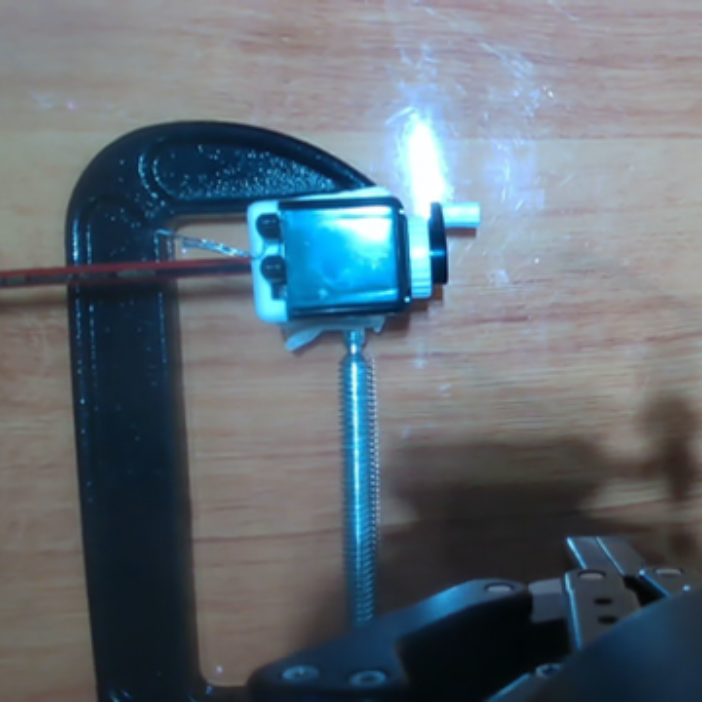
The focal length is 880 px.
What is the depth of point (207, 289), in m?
0.408
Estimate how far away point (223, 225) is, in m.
0.403
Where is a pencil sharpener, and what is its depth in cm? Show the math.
Position in the image: (350, 256)
Edges: (254, 261), (447, 248)
Span in pixels = √((447 − 254)² + (261 − 248)²) = 193 px
True span ≈ 7.7 cm
Distance from the camera = focal length × true span / span in pixels = 880 × 7.7 / 193 = 35.1 cm
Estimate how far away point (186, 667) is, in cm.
41.2
